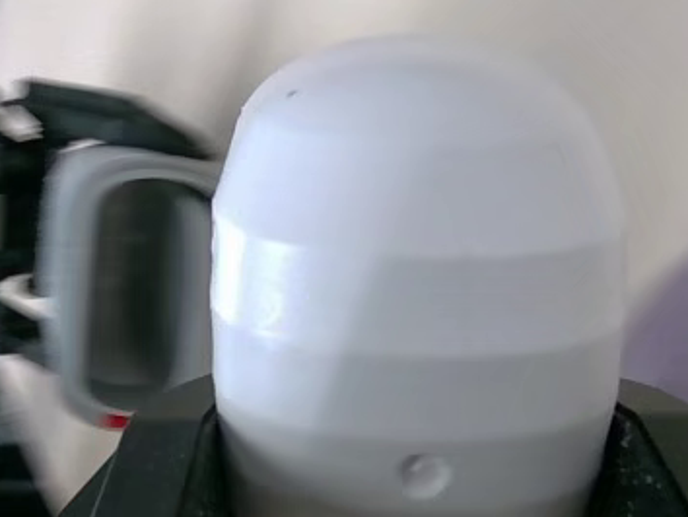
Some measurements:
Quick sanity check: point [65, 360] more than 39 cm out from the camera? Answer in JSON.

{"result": false}

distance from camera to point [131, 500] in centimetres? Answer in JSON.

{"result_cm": 6.5}

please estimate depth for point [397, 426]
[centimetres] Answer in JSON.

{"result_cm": 7.0}

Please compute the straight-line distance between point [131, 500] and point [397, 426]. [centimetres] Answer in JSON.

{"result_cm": 2.5}

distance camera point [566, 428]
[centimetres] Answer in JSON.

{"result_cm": 7.3}

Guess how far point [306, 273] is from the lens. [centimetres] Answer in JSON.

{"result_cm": 7.1}

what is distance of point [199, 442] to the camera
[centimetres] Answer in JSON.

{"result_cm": 7.3}

